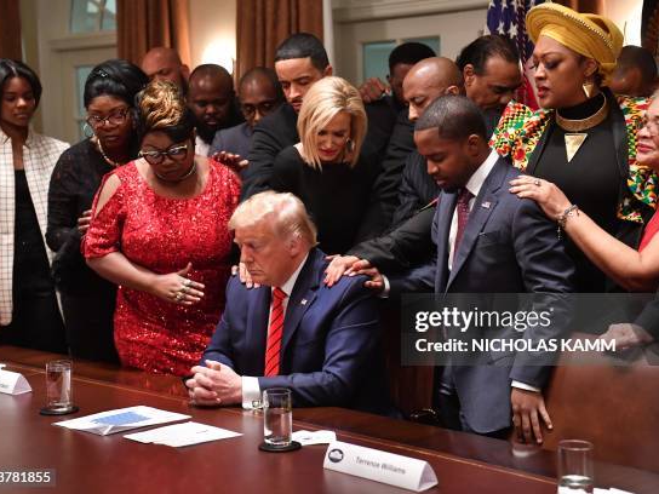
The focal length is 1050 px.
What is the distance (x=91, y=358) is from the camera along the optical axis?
3678mm

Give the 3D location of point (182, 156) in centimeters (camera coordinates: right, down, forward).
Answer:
(-45, -28, 324)

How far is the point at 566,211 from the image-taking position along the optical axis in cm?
259

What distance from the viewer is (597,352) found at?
2401 millimetres

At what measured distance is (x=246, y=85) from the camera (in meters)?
4.17

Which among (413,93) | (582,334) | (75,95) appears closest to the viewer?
(582,334)

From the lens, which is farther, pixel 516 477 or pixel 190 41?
pixel 190 41

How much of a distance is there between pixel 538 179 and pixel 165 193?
1232mm

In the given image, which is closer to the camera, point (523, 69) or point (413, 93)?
point (413, 93)

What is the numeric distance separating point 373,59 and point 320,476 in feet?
14.2

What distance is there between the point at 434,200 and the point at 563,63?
1.92ft

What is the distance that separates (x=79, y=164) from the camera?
3.68 metres

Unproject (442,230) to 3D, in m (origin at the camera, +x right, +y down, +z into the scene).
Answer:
(0.31, -0.04, 2.84)

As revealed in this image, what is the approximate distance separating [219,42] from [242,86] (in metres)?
2.52

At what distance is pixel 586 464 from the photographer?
1.77 m

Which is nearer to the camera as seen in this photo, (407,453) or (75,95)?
(407,453)

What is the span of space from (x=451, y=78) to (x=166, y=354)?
1.27 metres

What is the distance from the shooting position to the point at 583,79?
2790mm

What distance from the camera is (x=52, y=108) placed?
7.76m

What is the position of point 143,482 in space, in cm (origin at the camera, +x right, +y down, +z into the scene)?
(-35, 44, 197)

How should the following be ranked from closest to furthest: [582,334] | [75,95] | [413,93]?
[582,334] < [413,93] < [75,95]

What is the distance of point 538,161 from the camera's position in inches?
111

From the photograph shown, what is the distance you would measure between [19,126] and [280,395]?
2323 millimetres
